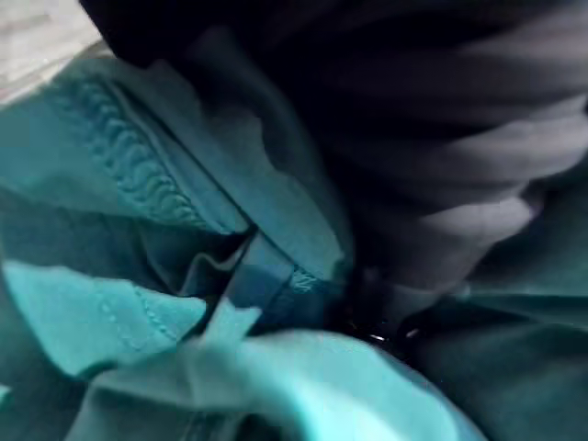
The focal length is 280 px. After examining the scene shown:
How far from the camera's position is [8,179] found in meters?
0.062

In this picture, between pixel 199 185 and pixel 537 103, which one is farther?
pixel 199 185

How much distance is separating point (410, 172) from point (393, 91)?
17 millimetres

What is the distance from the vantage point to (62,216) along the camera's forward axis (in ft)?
0.225

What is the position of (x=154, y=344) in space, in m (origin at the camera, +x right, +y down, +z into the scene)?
(-0.035, 0.028, 0.066)

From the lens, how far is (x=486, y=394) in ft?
0.279

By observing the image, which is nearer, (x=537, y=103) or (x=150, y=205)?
(x=537, y=103)

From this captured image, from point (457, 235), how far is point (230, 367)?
0.200ft

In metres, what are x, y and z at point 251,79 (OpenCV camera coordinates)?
(-0.012, -0.036, 0.067)

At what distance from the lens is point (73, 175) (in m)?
0.065

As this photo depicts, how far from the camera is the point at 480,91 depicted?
0.048 meters

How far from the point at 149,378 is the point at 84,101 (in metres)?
0.062

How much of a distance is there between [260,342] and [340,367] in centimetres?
2.1

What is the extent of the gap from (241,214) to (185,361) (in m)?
0.037

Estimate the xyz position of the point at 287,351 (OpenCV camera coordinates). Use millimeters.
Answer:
(-4, 30, 68)

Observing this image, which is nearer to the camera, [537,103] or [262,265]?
[537,103]

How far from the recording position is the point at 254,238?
0.235ft

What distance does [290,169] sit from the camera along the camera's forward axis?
0.233 ft

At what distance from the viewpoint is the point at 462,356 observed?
86 mm

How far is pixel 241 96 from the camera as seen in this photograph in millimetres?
69
